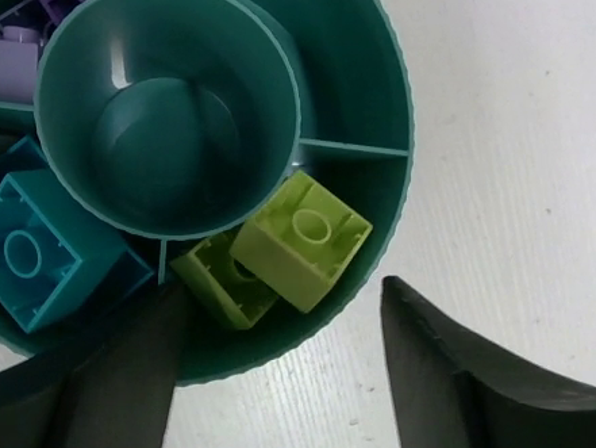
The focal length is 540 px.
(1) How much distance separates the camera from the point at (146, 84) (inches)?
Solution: 8.4 inches from the camera.
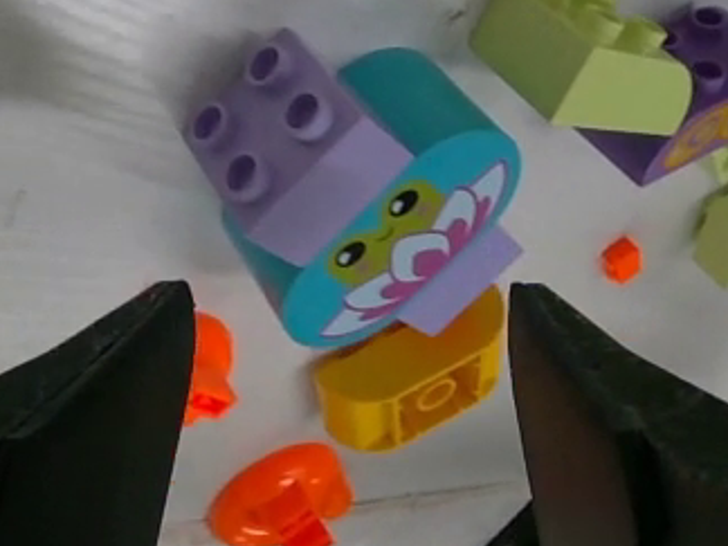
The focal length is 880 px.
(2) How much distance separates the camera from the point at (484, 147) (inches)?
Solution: 7.0 inches from the camera.
